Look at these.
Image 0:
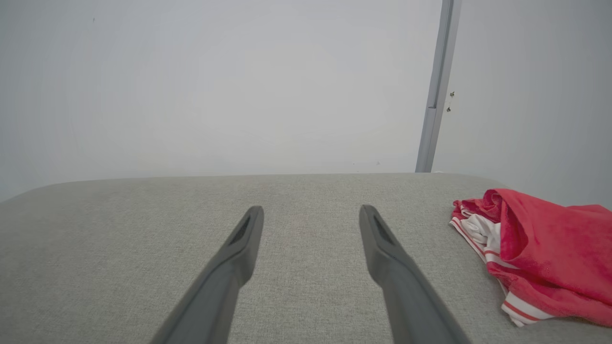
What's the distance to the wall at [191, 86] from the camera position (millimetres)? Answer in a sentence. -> Measured from the camera, the wall at [191, 86] is 569 mm away.
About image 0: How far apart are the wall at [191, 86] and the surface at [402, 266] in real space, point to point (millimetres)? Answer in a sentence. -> Taking depth into account, the wall at [191, 86] and the surface at [402, 266] are 645 mm apart.
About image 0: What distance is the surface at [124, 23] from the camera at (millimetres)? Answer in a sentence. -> The camera sees the surface at [124, 23] at a depth of 509 mm.
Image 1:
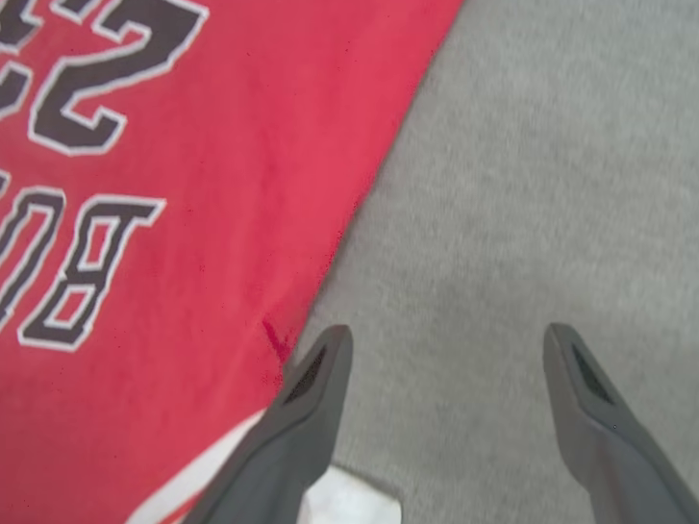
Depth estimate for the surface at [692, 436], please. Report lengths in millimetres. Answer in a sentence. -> The depth of the surface at [692, 436] is 141 mm.
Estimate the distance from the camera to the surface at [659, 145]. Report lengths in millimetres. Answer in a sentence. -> The distance between the camera and the surface at [659, 145] comes out to 168 mm.
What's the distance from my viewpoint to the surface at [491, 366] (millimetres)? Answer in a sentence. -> The surface at [491, 366] sits 161 mm from the camera.
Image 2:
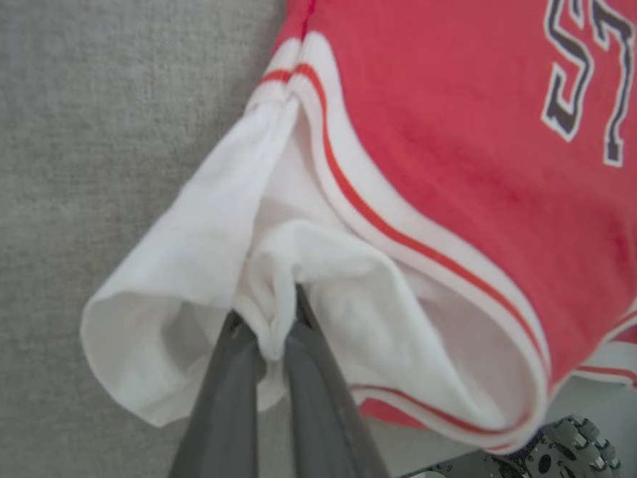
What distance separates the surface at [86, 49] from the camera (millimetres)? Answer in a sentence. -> The distance between the lens and the surface at [86, 49] is 75 mm.
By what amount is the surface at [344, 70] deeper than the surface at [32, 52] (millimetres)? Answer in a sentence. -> The distance from the camera to the surface at [344, 70] minus the distance to the surface at [32, 52] comes out to 32 mm.
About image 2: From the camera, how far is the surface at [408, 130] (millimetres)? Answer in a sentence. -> The z-distance from the camera to the surface at [408, 130] is 114 mm.
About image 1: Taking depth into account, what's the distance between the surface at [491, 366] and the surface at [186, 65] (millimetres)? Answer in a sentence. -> The real-world distance between the surface at [491, 366] and the surface at [186, 65] is approximately 172 mm.
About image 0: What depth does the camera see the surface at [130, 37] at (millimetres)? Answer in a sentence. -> The camera is separated from the surface at [130, 37] by 523 mm.
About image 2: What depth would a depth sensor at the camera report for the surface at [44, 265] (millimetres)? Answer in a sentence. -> Relative to the camera, the surface at [44, 265] sits at a depth of 76 mm.
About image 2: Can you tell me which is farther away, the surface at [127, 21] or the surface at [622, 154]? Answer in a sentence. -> Looking at the surface at [127, 21] and the surface at [622, 154], the one further back is the surface at [622, 154].
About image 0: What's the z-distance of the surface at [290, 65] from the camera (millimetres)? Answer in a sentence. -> The surface at [290, 65] is at a depth of 541 mm.
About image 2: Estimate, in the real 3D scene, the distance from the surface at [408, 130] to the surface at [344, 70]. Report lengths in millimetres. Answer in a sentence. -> distance from the surface at [408, 130] to the surface at [344, 70] is roughly 28 mm
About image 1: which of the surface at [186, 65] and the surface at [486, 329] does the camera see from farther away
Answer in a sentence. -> Of the surface at [186, 65] and the surface at [486, 329], the camera is farther from the surface at [186, 65].
